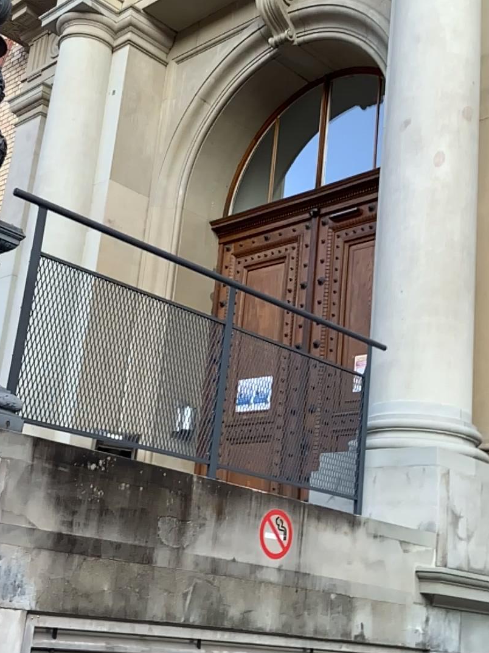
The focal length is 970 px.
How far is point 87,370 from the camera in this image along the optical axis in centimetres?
394

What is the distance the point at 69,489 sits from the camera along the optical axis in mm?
3287

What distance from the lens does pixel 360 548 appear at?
437cm

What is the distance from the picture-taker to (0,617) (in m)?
3.06

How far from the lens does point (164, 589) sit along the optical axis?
11.7ft

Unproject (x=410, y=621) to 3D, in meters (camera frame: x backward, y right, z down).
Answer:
(-4.57, 0.78, 1.39)

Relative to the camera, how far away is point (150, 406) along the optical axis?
13.8ft

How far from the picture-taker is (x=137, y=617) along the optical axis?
3.47 metres

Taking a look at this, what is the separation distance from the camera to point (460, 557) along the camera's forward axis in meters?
4.99

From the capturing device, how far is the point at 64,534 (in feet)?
10.7
